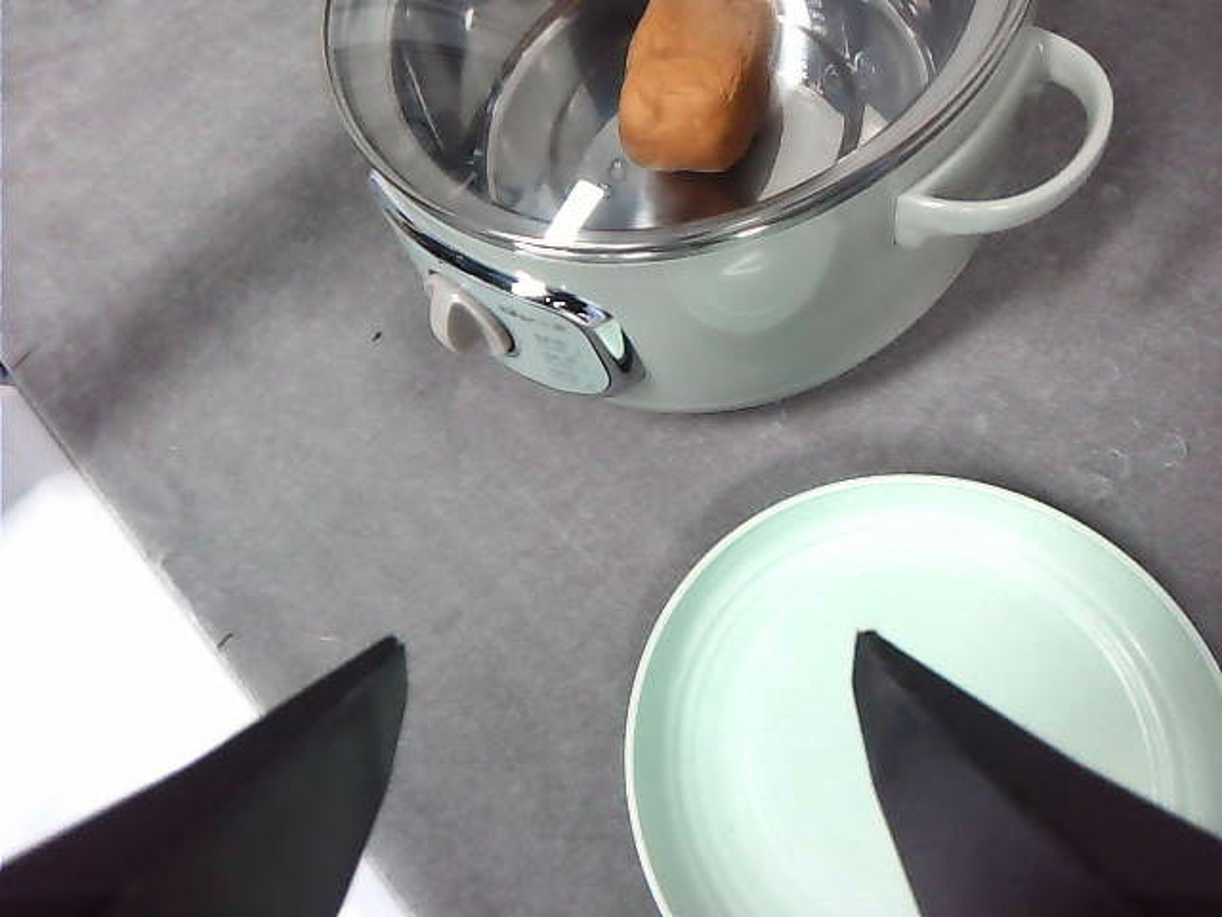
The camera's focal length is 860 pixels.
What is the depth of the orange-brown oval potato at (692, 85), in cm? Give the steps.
Physical size ≈ 5.6 cm
Endpoints: (625, 85), (768, 85)
Size in the image = 768 - 625 = 143 px
Depth = focal length * physical size / size in the image = 860 * 5.6 / 143 = 33.7 cm
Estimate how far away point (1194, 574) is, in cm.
31.4
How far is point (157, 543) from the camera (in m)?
0.415
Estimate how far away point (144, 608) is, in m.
0.404
